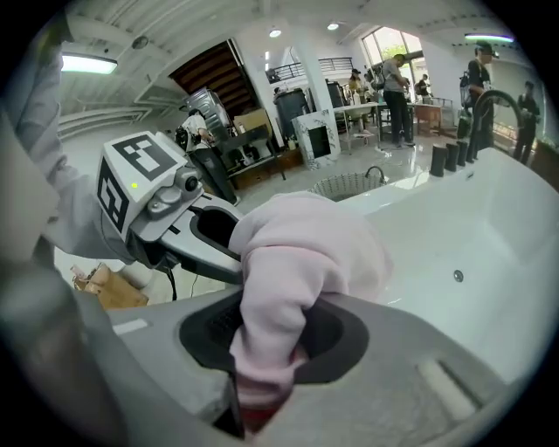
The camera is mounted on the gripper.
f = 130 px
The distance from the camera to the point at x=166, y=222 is 0.1 m.
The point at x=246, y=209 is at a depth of 1.7 m.
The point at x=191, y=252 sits 0.1 m from the camera.
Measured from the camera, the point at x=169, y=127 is 2.9 m away.
